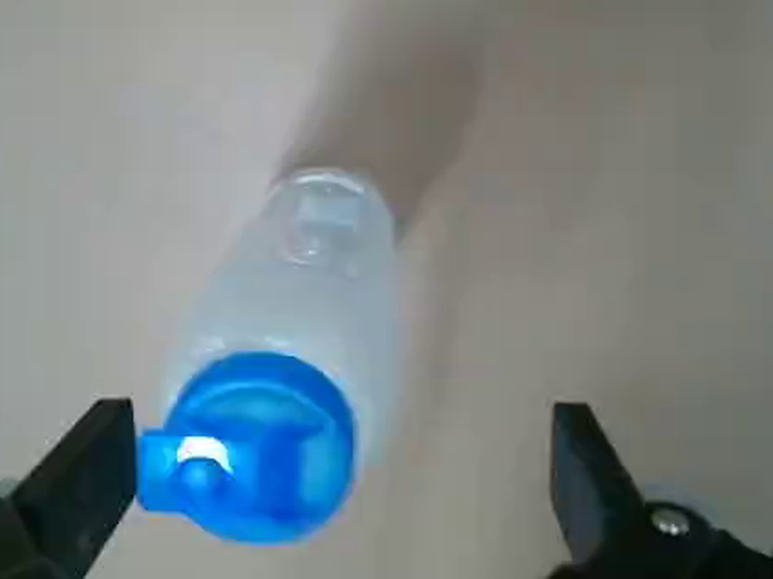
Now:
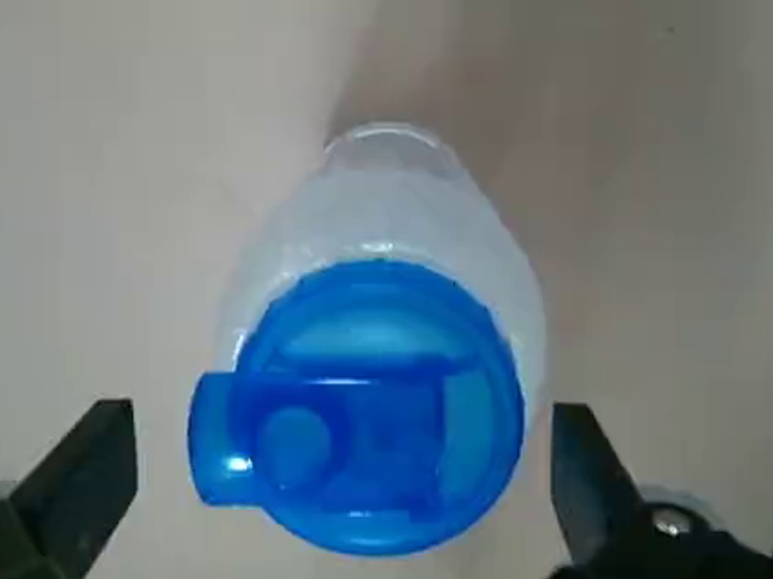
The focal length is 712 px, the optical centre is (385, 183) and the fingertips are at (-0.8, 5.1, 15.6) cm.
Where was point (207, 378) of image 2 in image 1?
[145, 436]
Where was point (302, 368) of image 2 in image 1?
[210, 429]
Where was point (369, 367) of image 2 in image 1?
[255, 429]
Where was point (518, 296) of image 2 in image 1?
[373, 369]
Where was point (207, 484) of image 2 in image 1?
[147, 504]
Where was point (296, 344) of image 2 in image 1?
[208, 411]
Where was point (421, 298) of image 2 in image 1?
[291, 385]
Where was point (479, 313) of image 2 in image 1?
[331, 394]
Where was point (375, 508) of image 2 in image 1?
[258, 516]
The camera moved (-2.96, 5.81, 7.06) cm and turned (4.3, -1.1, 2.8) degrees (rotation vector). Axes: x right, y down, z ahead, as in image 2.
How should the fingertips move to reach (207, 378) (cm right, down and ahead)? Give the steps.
Match in image 1: (145, 436)
Lens distortion: small
Without the rotation = (145, 436) rotated by (-4.3, 1.1, -2.8) degrees = (167, 508)
Parallax in y = 508 - 378 = 130 px
Pixels from centre = 508 - 183 = 325 px
Depth = (focal length × move down - pixels from centre × move ahead) / parallax = (712 × 5.81 - 325 × 7.06) / 130 = (4136.72 - 2294.5) / 130 = 1842.22 / 130 = 14.2 cm
Right of the camera = (x - centre x) × depth / focal length = (207 - 385) × 14.2 / 712 = -3.5 cm
Down from the camera = (y - centre y) × depth / focal length = (378 - 183) × 14.2 / 712 = 3.9 cm
From the fingertips = (right, down, depth) - fingertips = (-3.5, 3.9, 14.2) - (-0.8, 5.1, 15.6) = (-2.7, -1.2, -1.4) cm
Between the fingers? maybe
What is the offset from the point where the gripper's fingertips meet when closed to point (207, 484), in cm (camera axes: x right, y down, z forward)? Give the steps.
Match in image 1: (147, 504)
Lens distortion: small
Without the rotation = (147, 504) rotated by (-4.3, 1.1, -2.8) degrees = (171, 580)
Parallax in y = 580 - 484 = 96 px
Pixels from centre = 580 - 183 = 397 px
Depth = (focal length × move down - pixels from centre × move ahead) / parallax = (712 × 5.81 - 397 × 7.06) / 96 = (4136.72 - 2802.82) / 96 = 1333.9 / 96 = 13.9 cm
Right of the camera = (x - centre x) × depth / focal length = (207 - 385) × 13.9 / 712 = -3.5 cm
Down from the camera = (y - centre y) × depth / focal length = (484 - 183) × 13.9 / 712 = 5.9 cm
From the fingertips = (right, down, depth) - fingertips = (-3.5, 5.9, 13.9) - (-0.8, 5.1, 15.6) = (-2.7, 0.8, -1.7) cm
Between the fingers? maybe
